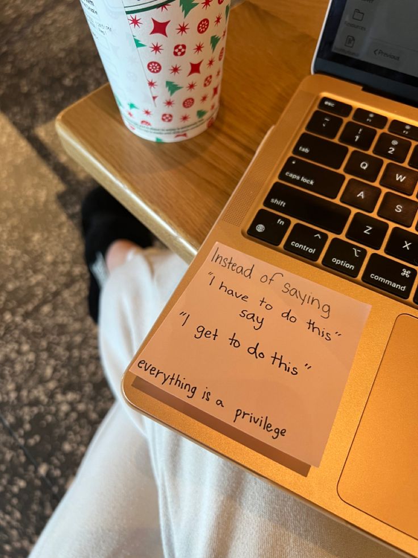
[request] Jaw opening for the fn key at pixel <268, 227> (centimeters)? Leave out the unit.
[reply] 1.6
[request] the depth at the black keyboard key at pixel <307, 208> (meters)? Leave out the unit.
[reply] 0.270
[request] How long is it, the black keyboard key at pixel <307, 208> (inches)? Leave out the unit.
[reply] 1.5
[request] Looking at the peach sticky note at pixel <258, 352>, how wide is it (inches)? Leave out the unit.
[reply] 3.1
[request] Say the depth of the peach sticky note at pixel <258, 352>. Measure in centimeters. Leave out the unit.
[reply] 24.6
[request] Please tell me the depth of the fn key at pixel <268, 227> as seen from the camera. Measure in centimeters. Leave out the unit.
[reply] 26.8
